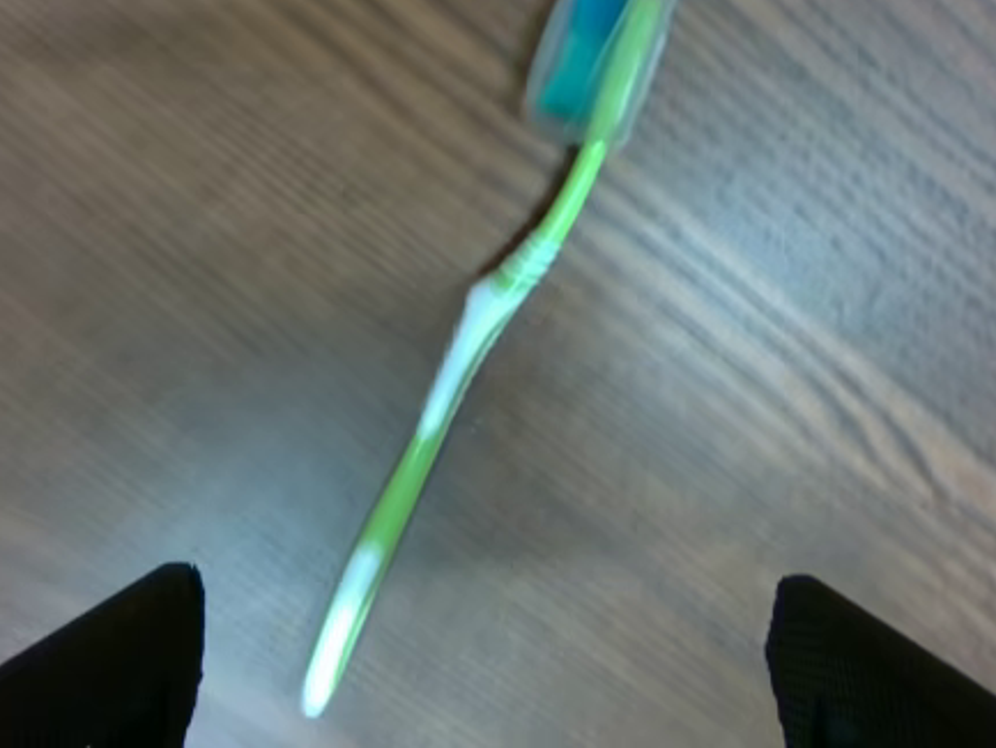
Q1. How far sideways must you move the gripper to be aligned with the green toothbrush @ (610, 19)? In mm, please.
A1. Right by 25 mm.

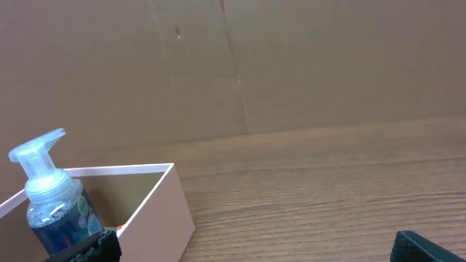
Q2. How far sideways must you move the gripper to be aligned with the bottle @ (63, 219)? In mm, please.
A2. Left by 201 mm.

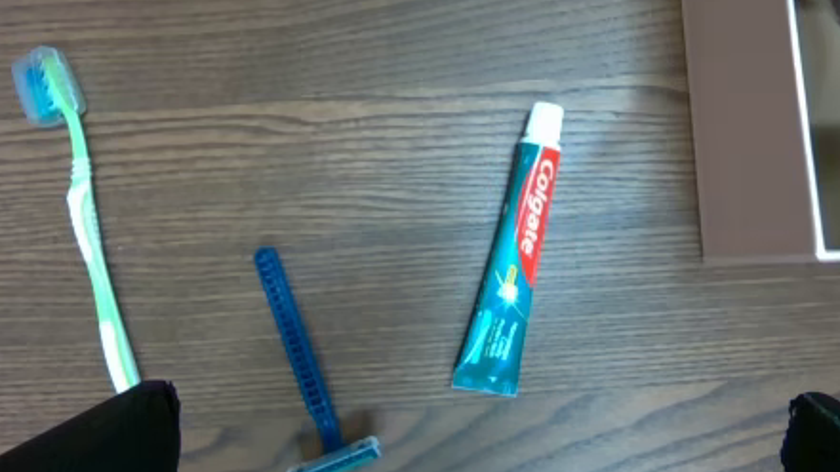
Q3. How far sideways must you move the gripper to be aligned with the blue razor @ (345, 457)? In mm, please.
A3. Left by 64 mm.

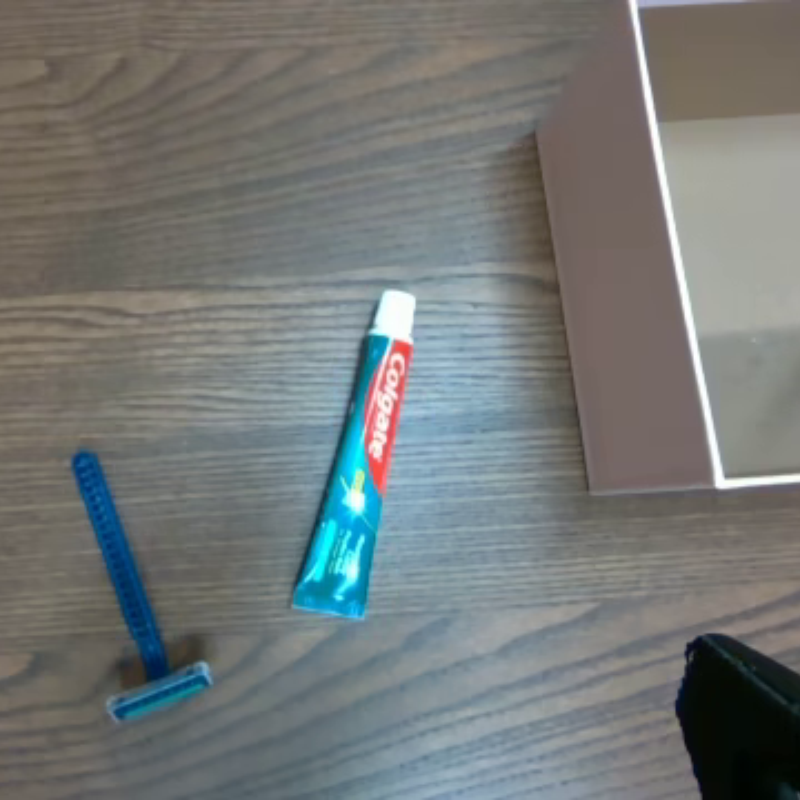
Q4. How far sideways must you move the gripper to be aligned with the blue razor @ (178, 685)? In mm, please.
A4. Left by 63 mm.

